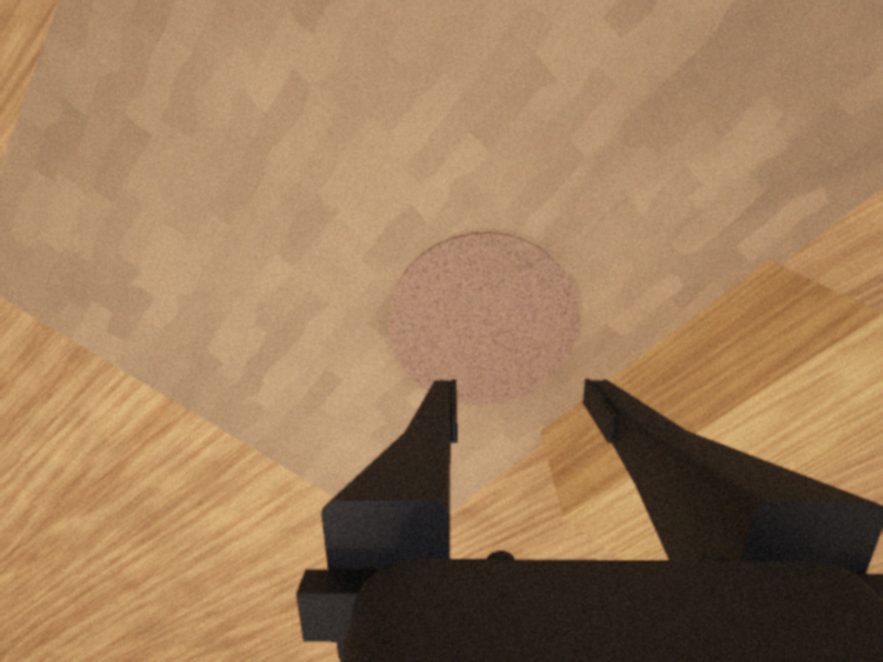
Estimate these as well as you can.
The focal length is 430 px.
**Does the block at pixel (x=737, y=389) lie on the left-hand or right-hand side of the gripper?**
right

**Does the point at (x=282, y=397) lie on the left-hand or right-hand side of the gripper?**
left

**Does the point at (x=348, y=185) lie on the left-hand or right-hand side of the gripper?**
left

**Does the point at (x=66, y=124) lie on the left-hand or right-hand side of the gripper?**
left

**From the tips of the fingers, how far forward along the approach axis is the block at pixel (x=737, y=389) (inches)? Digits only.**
0.9

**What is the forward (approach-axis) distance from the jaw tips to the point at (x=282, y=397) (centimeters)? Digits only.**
8.9

